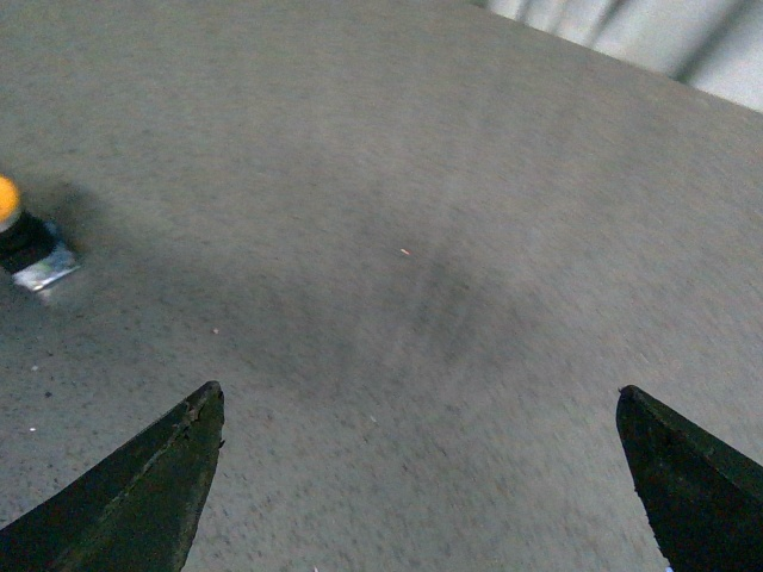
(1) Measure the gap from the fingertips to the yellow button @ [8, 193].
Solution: Right now, the yellow button @ [8, 193] is 0.269 m from the gripper tips.
